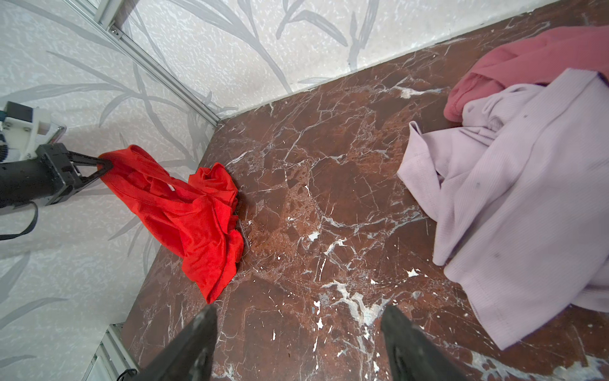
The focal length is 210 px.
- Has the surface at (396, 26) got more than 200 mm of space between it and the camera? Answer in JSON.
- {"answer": true}
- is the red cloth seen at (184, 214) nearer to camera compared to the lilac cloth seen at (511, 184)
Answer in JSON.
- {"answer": false}
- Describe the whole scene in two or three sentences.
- A dark reddish-brown, marble-patterned surface sits against pale walls decorated with grey leaf-like shapes. A black gripper on the left holds up one end of a bright red cloth, while a pale purple cloth and a dusky pink one lie rumpled on the right. Dark, blurry gripper fingers show at the bottom edge.
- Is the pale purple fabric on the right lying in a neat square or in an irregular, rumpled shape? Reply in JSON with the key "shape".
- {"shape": "irregular, rumpled"}
